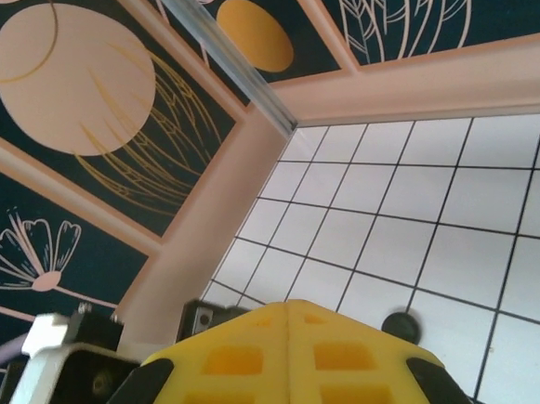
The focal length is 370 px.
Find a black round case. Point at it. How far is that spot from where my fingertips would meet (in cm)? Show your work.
Where the fingertips would meet: pixel (288, 320), depth ~ 9.3 cm
Black round case: pixel (400, 325), depth ~ 45.6 cm
Forward = object depth - fingertip depth = 45.6 - 9.3 = 36.3 cm
Right of the fingertips ~ 14.7 cm
Down from the fingertips ~ 14.1 cm
Straight-line distance = sqrt(forward**2 + right**2 + down**2) = sqrt(36.3**2 + 14.7**2 + 14.1**2) = 41.6 cm
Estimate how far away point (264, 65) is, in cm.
80.3
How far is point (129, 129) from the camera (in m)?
0.69
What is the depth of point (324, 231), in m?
0.64
